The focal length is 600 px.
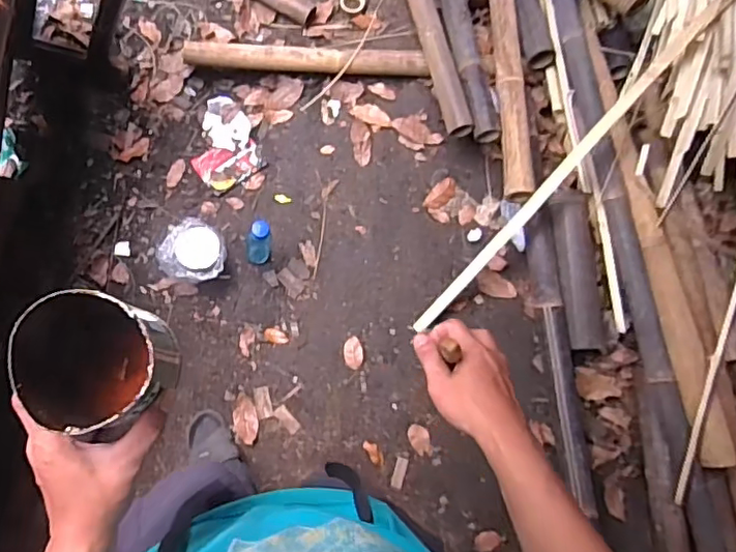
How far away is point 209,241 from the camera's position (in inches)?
55.63

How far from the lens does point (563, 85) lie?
174.2 centimetres

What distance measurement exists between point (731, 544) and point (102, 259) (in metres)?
1.664

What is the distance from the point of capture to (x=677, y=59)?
62.15 inches

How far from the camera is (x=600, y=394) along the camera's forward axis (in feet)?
5.435

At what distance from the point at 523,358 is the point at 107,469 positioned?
1.360 m

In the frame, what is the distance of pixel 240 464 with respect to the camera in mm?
1373

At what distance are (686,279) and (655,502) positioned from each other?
1.843 ft

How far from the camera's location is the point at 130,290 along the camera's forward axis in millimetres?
1459

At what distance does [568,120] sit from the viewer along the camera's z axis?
170.9 cm

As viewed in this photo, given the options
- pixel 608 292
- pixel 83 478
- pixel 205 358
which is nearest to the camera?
pixel 83 478

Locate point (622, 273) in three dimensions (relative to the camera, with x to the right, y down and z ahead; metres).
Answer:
(0.608, -0.012, 1.631)

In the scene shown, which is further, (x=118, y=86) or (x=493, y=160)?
(x=493, y=160)

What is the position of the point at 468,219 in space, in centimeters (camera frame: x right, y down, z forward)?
(25.2, -15.8, 168.2)

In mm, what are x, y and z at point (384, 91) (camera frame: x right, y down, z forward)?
(34, -527, 1716)

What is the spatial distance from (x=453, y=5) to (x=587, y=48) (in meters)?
0.378

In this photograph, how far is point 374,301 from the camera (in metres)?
1.583

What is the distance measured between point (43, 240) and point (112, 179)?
9.50 inches

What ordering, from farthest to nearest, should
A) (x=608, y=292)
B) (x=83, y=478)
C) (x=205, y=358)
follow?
(x=608, y=292) > (x=205, y=358) > (x=83, y=478)

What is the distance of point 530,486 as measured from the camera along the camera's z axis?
1.711 ft

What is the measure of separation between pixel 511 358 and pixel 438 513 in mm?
442

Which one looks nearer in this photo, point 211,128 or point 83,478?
point 83,478
